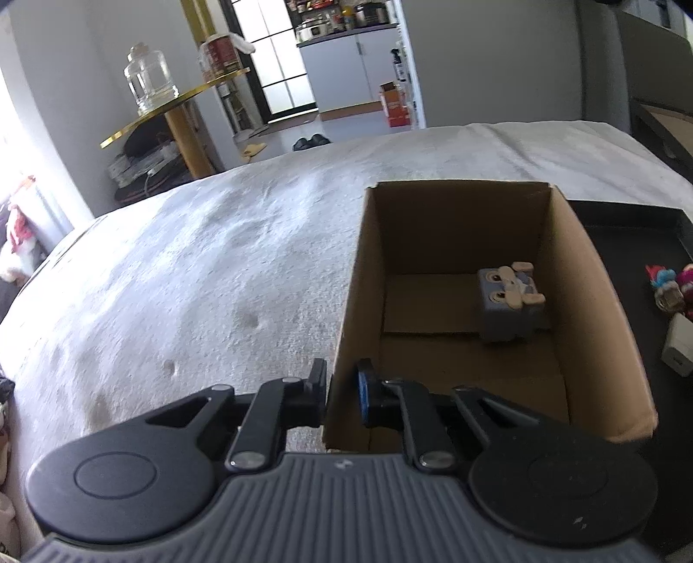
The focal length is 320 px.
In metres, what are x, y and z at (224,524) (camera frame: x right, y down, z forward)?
(-0.019, 0.040, 0.040)

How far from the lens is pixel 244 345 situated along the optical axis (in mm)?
267

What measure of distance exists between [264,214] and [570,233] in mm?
406

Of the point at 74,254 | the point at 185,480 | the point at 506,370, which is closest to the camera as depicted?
the point at 185,480

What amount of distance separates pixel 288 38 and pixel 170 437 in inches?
122.77

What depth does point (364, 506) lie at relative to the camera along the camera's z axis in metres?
0.048

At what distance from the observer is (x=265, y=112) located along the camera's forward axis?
2735mm

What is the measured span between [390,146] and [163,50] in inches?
56.63

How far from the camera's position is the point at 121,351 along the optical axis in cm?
31.3

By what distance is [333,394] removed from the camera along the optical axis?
0.374 ft

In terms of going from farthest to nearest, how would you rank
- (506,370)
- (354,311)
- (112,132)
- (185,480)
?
(112,132) > (506,370) > (354,311) > (185,480)

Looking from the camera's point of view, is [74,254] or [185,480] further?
[74,254]

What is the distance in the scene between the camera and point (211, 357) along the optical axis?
0.269m

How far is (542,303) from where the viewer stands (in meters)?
0.166

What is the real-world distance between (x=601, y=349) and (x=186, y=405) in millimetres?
183

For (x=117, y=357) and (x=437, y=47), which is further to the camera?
(x=437, y=47)

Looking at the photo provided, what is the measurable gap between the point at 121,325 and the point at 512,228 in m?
0.450

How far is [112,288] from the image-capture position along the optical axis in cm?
44.3

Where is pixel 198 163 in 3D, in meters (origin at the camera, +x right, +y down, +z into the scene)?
(-0.451, -0.392, 0.899)

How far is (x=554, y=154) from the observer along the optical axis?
1.311 feet

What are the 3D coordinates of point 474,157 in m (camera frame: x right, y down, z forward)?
(0.211, -0.202, 0.445)

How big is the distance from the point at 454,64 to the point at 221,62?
94.8 centimetres

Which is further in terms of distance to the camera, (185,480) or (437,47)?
(437,47)
